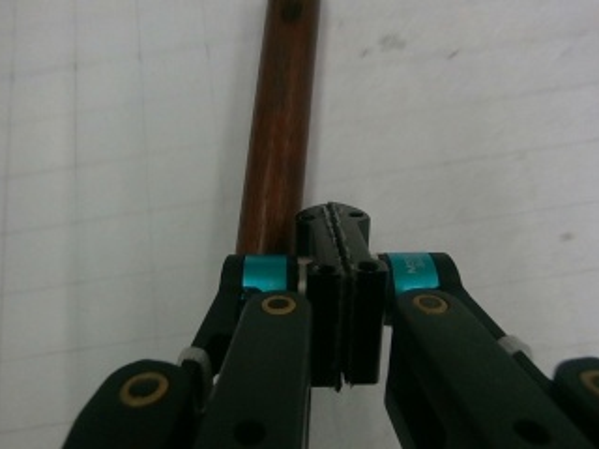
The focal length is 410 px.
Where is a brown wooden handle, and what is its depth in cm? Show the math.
Position in the image: (281, 109)
Edges: (253, 124), (307, 131)
Span in the image = sqrt((307 - 253)^2 + (131 - 124)^2) = 54 px
Physical span: about 1.6 cm
Depth = focal length * physical span / span in the image = 410 * 1.6 / 54 = 12.1 cm
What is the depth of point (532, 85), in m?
0.132
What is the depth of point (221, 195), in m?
0.129
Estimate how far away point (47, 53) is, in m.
0.148
